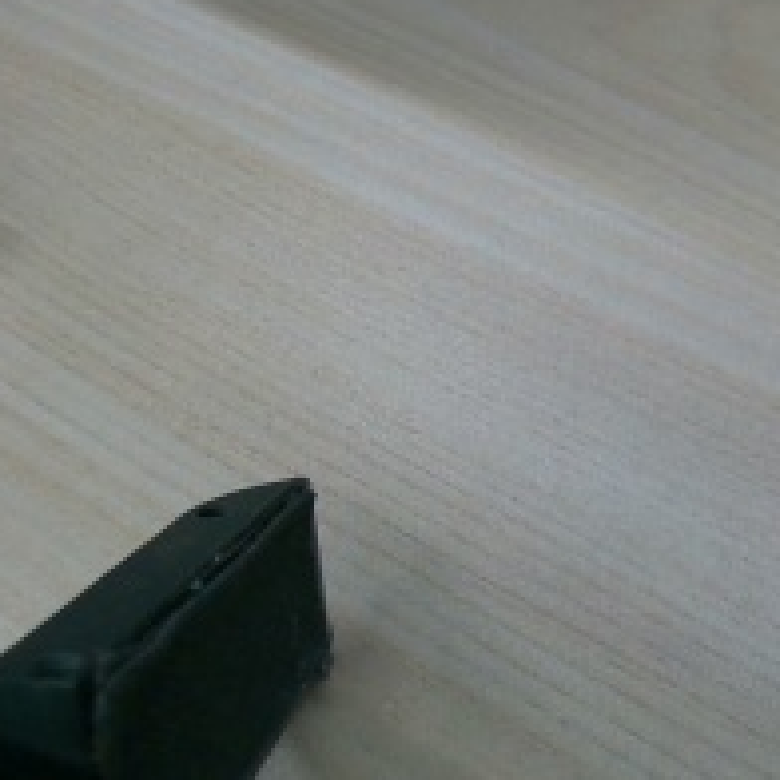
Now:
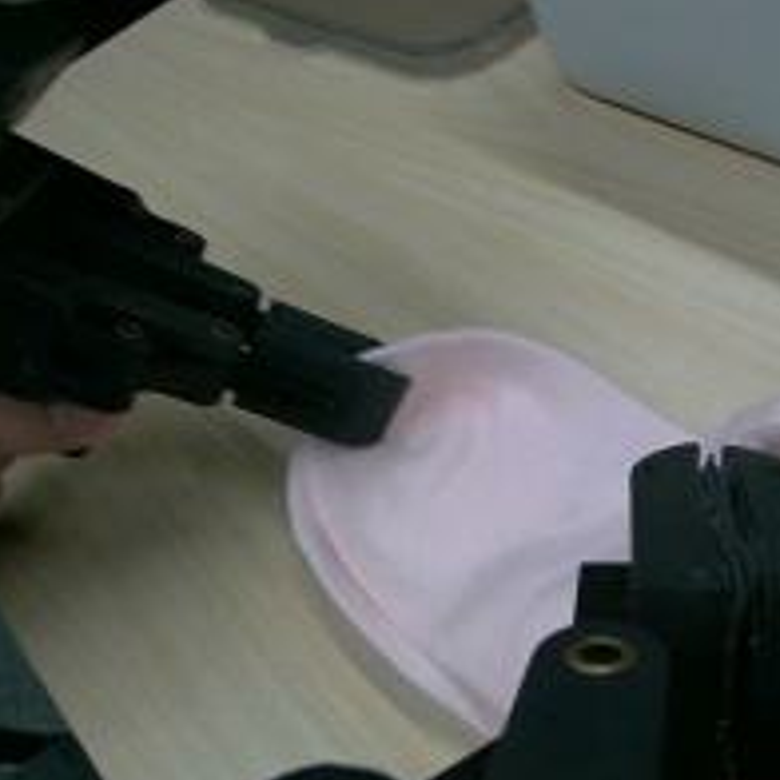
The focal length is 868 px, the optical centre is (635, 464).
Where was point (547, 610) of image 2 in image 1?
out of view
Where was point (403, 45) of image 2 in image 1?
out of view
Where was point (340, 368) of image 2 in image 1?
moved
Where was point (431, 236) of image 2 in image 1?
out of view
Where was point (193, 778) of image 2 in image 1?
out of view
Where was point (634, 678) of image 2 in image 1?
on the gripper
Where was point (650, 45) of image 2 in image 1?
out of view
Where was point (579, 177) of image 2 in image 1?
out of view
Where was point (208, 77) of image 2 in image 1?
out of view
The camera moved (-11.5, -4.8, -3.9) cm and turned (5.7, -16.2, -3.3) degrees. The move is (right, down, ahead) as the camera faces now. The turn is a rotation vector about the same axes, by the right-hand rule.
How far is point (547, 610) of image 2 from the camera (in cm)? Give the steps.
In image 1: out of view, so can't triangulate
Depth ~ 19.4 cm
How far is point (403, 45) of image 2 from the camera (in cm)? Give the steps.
In image 1: out of view, so can't triangulate
Depth ~ 36.9 cm
